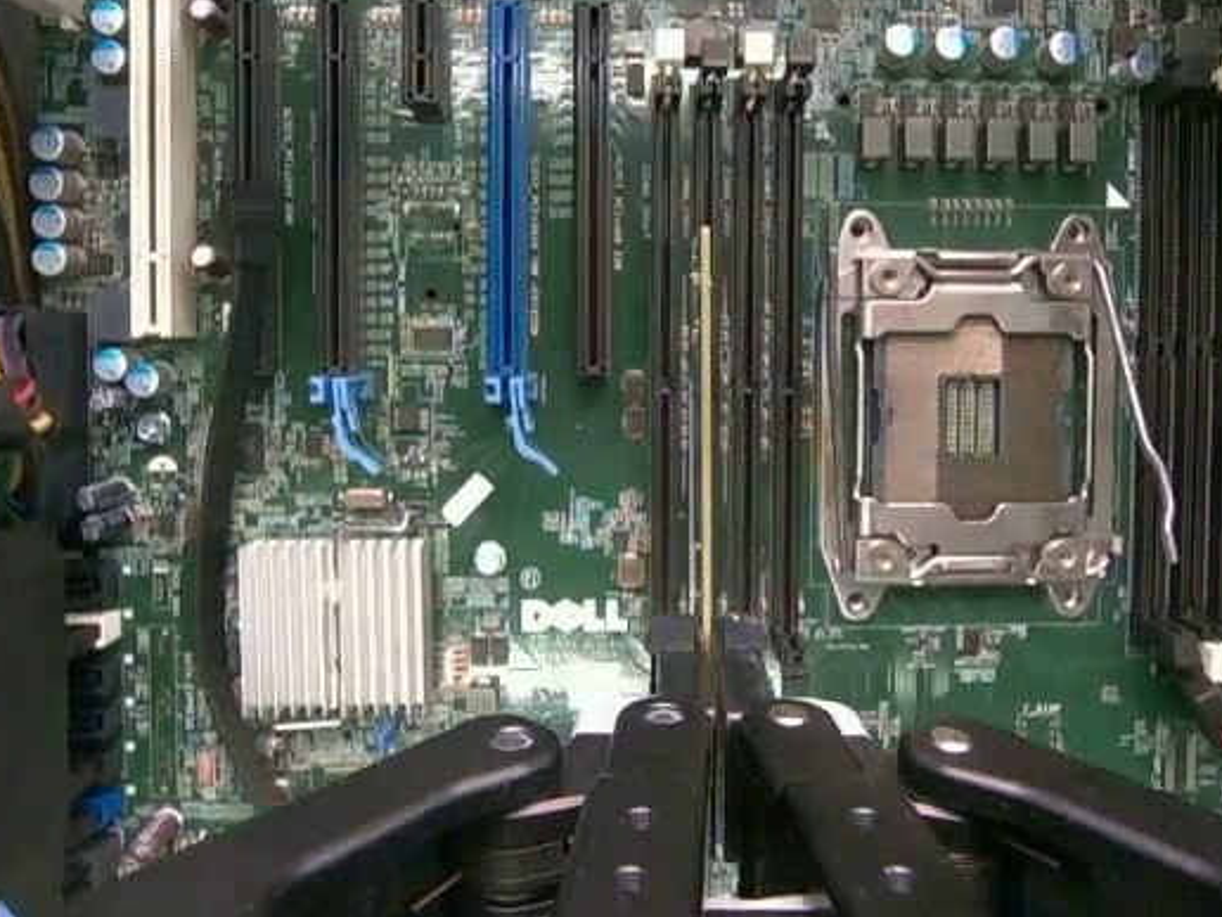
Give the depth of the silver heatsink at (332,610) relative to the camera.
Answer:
8.9 inches
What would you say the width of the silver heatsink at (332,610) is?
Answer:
1.8 inches
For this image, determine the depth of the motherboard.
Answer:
9.1 inches
